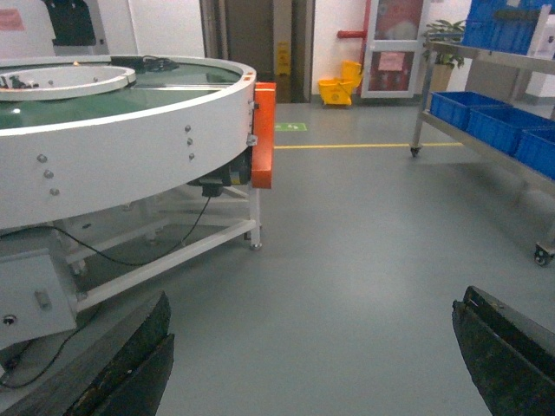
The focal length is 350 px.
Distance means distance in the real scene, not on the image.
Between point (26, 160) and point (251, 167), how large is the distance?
0.806 meters

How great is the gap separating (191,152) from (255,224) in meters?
0.731

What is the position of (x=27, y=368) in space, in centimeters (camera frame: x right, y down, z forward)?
(-91.1, 54.1, 123.5)

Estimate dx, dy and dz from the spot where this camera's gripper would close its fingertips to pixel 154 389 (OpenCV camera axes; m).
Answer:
(-0.048, 0.030, 0.006)

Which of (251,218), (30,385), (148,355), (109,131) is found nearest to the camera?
(148,355)

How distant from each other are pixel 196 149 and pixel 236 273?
0.754 meters

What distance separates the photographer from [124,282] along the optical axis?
137.1 cm

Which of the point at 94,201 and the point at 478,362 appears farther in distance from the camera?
the point at 94,201

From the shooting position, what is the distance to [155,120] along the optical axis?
98.3 centimetres

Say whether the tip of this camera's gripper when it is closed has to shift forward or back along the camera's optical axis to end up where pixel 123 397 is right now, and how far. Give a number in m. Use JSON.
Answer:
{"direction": "back", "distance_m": 0.024}

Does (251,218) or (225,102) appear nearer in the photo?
(225,102)

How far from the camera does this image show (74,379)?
0.066 metres

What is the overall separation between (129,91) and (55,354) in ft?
3.484

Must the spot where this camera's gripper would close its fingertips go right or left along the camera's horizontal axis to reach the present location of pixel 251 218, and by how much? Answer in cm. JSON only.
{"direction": "left", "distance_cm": 17.9}

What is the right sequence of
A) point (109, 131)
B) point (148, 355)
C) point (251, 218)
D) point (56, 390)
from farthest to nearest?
1. point (251, 218)
2. point (109, 131)
3. point (148, 355)
4. point (56, 390)

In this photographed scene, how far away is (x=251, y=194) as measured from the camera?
1.697m

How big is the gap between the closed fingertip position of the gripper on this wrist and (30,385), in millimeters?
1484

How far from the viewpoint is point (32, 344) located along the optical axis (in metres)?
1.321

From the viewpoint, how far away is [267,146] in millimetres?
1449

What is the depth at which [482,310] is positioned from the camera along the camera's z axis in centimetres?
8.9

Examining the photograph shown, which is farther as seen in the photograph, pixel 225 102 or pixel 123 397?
pixel 225 102

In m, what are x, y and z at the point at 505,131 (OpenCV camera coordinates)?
(1.261, -0.491, 1.988)

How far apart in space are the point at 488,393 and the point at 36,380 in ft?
4.948

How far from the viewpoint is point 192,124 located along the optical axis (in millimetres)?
1081

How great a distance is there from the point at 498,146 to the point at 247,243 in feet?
5.163

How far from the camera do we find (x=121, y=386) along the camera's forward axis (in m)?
0.076

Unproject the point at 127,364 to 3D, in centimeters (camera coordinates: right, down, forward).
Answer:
(-3.5, 3.3, 7.8)
